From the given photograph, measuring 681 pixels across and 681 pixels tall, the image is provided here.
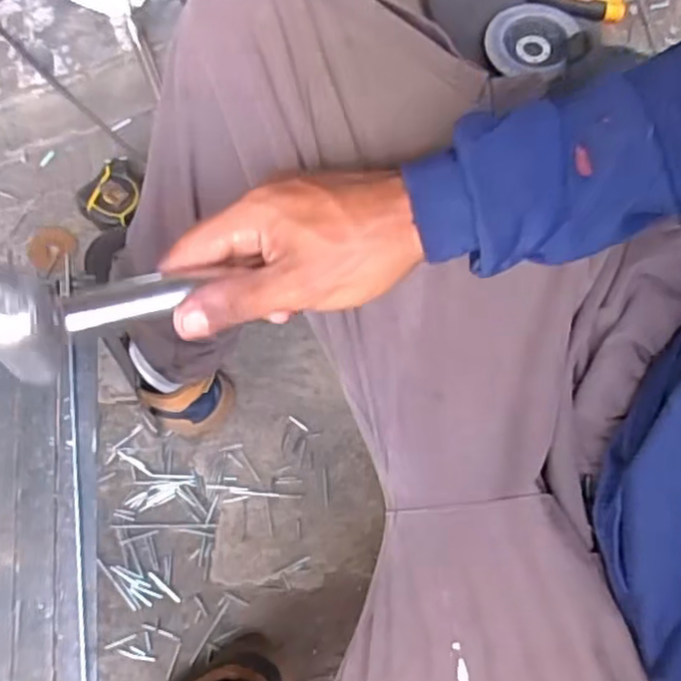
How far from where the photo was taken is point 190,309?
13.74 inches

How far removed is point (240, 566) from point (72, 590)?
0.40 m

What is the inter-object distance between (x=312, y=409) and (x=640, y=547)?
53.9cm

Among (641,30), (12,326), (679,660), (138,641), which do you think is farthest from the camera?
(641,30)

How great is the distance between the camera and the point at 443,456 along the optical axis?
0.39 meters

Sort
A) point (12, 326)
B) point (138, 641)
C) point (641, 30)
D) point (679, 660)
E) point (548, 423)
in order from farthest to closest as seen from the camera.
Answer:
1. point (641, 30)
2. point (138, 641)
3. point (548, 423)
4. point (679, 660)
5. point (12, 326)

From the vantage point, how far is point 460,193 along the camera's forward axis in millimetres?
343

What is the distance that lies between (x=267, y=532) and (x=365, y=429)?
16.32 inches

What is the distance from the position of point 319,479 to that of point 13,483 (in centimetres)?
45.9

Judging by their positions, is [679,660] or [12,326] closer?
[12,326]

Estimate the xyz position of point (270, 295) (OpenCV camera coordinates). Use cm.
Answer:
(-3.7, -1.9, 34.9)

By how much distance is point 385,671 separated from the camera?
350 mm

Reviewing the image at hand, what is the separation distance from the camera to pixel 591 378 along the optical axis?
0.42 meters

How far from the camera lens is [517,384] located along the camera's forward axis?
401 millimetres

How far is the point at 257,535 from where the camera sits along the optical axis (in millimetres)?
778

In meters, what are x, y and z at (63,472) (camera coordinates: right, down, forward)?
(-0.175, 0.084, 0.407)

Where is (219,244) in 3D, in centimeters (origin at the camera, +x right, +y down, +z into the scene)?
(-6.4, -4.5, 35.5)

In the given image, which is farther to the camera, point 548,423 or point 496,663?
point 548,423

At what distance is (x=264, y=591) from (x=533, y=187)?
0.58 m

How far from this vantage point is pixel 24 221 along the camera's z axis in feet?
2.88

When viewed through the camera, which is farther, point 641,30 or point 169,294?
point 641,30

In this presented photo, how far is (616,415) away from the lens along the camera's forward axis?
0.41 meters

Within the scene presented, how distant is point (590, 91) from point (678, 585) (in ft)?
0.77
